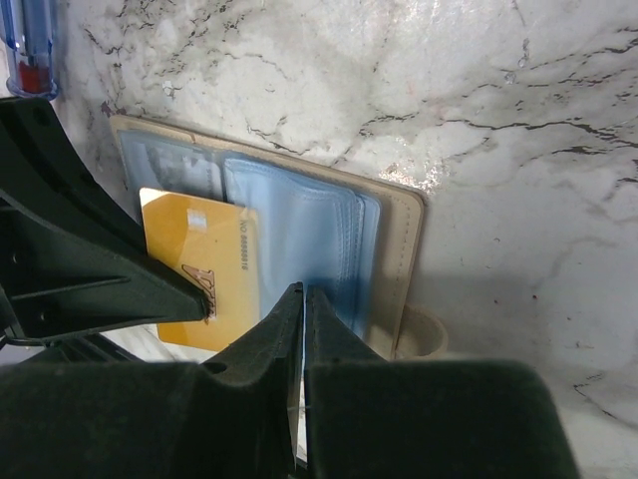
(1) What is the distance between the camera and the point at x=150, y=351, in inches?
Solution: About 12.6 inches
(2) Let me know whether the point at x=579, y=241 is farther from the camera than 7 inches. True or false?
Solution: False
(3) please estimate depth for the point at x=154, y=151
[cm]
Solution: About 17.3 centimetres
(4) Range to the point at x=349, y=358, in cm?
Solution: About 7.9 centimetres
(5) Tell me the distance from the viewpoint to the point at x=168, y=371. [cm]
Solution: About 3.3 centimetres
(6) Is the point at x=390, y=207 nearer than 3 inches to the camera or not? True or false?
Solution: False
